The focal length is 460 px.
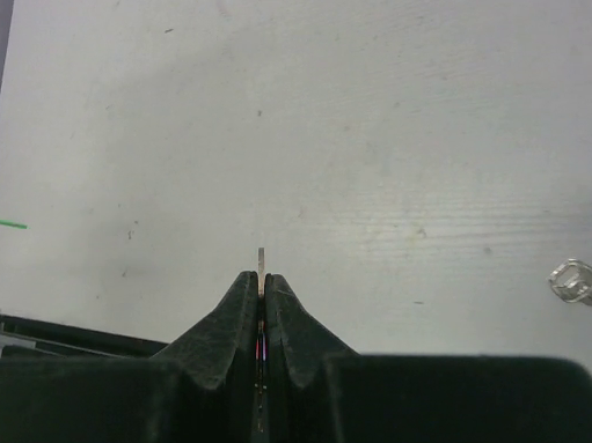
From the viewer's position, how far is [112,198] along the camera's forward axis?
0.520 meters

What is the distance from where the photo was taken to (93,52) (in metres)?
0.597

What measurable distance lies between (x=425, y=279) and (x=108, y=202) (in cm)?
37.5

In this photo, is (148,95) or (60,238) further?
(60,238)

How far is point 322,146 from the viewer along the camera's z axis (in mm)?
385

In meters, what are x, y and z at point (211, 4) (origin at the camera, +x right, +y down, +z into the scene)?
(-0.092, -0.236, 0.489)

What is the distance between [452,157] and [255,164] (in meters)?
0.173

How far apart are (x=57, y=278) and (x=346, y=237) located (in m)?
0.395

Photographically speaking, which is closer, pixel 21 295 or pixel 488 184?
pixel 488 184

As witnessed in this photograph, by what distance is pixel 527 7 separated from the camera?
320 millimetres

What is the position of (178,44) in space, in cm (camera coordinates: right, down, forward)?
(-13.1, -19.9, 50.5)

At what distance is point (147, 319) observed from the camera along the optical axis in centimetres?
45.9

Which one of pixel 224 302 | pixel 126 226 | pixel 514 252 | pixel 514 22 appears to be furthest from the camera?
pixel 126 226

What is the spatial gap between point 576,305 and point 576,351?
0.026m

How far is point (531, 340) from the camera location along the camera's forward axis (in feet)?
0.934

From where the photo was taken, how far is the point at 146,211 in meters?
0.486

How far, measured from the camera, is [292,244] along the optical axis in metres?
0.384
